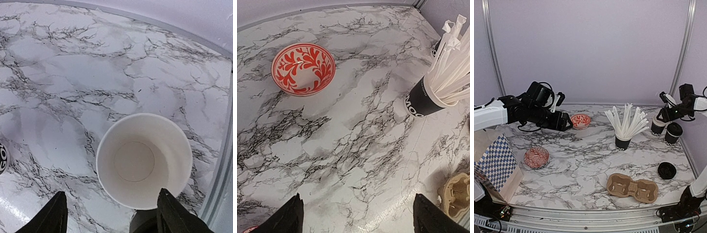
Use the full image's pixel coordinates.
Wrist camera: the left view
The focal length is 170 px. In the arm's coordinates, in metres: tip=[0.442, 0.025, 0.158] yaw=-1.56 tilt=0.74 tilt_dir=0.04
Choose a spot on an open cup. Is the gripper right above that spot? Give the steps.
Open cup: at (143, 160)
Going straight down, the gripper lands at: (113, 188)
Error right in the picture ≈ 0.044 m
Error up in the picture ≈ 0.027 m
Picture right, in the arm's axes = (cos(yaw), sin(yaw)) = (cos(-1.56), sin(-1.56)) = (0.011, -1.000)
Picture up, in the arm's axes = (-sin(yaw), cos(yaw)) = (1.000, 0.011)
Move = error right * picture right + error up * picture up = 0.044 * (0.011, -1.000) + 0.027 * (1.000, 0.011) = (0.027, -0.044) m
New position = tip + move = (0.442, 0.025) + (0.027, -0.044) = (0.469, -0.019) m
Distance to move = sqrt(0.027^2 + (-0.044)^2) = 0.052 m
Lined up (within 0.02 m)? 0.052 >= 0.02, so no
